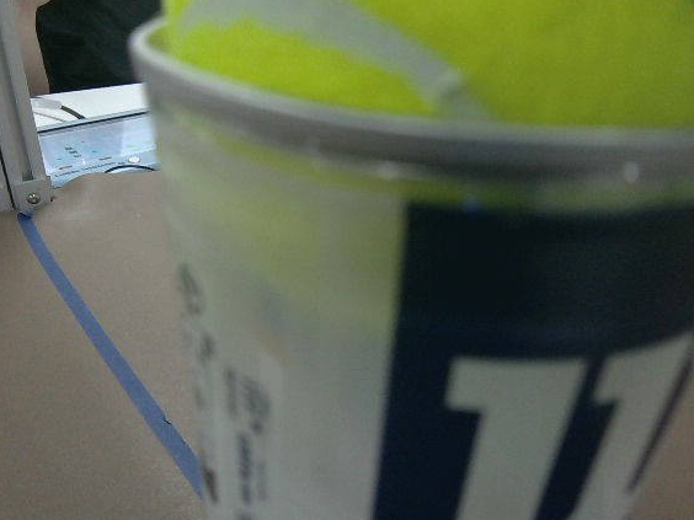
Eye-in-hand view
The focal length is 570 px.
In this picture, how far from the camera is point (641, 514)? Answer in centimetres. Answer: Approximately 27.9 centimetres.
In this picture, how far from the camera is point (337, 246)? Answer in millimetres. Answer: About 139 millimetres from the camera.
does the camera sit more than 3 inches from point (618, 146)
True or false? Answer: true
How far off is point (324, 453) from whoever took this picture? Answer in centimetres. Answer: I'd estimate 14.3 centimetres.
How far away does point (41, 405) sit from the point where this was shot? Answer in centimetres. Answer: Estimated at 30.7 centimetres.
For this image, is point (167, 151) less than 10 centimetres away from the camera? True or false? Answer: false
